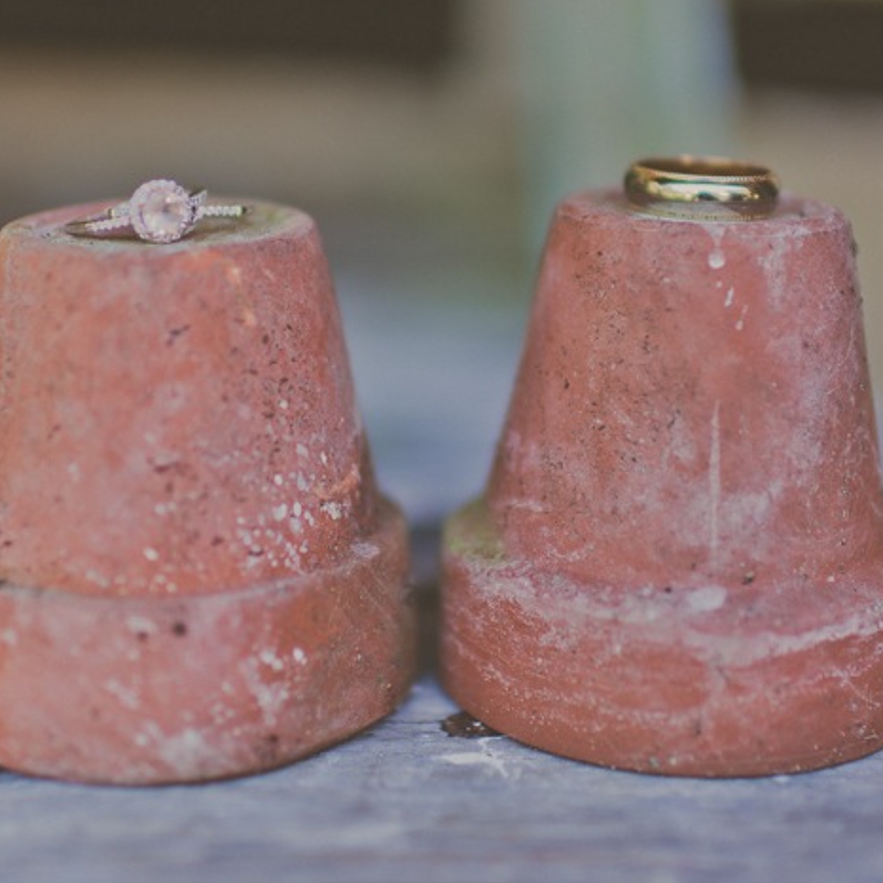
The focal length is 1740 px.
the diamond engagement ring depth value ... 22.2cm
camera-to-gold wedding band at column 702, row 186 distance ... 22.8cm
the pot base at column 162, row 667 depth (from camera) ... 21.2cm
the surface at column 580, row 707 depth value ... 22.1cm
